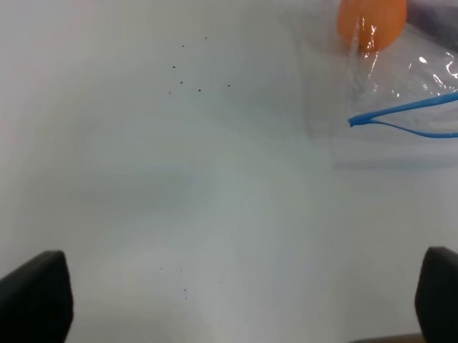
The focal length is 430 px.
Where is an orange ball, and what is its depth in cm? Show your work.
Position in the image: (372, 21)
Endpoints: (337, 26), (403, 26)
Size in the image = 403 - 337 = 66 px
Real size: about 6.6 cm
Distance from the camera = focal length * real size / size in the image = 430 * 6.6 / 66 = 43.0 cm
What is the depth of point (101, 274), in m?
0.371
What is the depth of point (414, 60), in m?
0.462
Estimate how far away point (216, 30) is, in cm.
46.1
